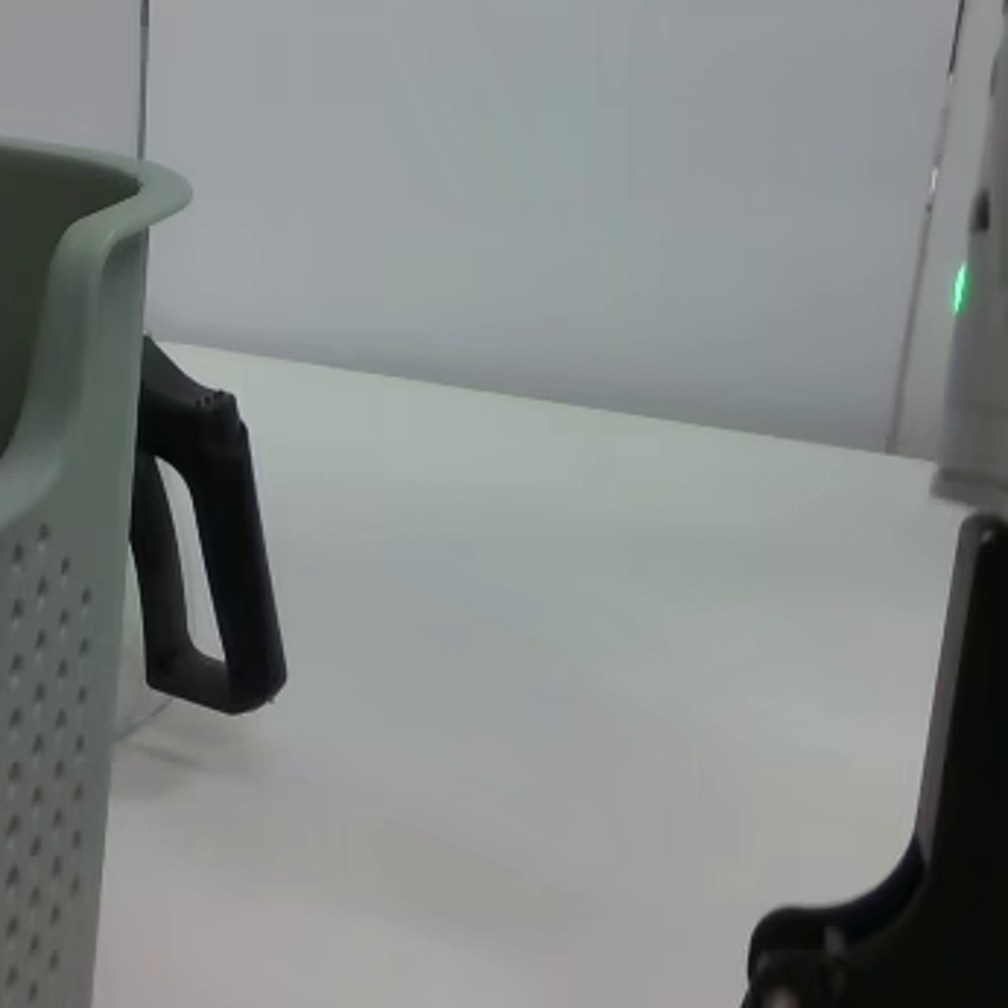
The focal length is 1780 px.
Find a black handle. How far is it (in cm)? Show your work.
Position in the image: (191, 428)
Opposite edges: (182, 371), (220, 711)
Span in the image = sqrt((220 - 182)^2 + (711 - 371)^2) = 342 px
Real span: about 9.7 cm
Depth = focal length * real span / span in the image = 1780 * 9.7 / 342 = 50.5 cm
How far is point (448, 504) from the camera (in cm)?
73.1
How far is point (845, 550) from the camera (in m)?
0.71
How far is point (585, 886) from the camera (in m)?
0.47
